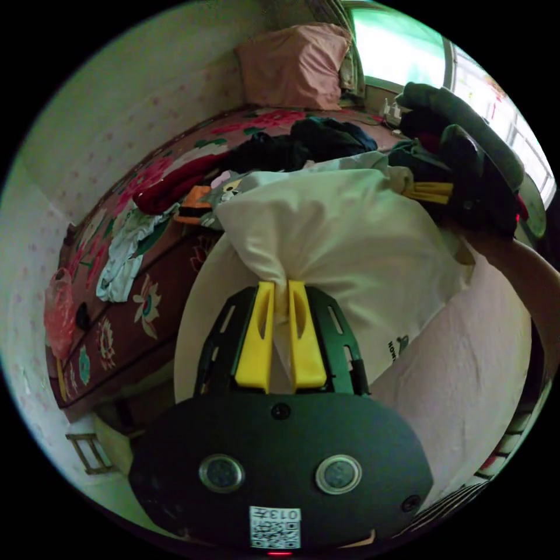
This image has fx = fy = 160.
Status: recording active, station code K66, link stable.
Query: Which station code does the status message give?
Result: K66
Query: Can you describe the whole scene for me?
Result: This is a fisheye view of a bedroom with a flowery bed cover, a pink pillow and a bright window at the back. Clothes in dark, red and pale colours lie on the bed. In front, a black gripper with yellow fingers has hold of a cream-coloured cloth, and another yellow-tipped gripper is visible on the right.
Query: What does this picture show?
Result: A gripper with yellow fingers pinches a piece of pale fabric in a bedroom, with a bed strewn with clothes behind it.
Query: what is distance between point (340,397) and the bed @ (146,292)
Result: About 437 mm.
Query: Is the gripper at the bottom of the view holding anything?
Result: Yes, it is pinching a cream-coloured piece of fabric.
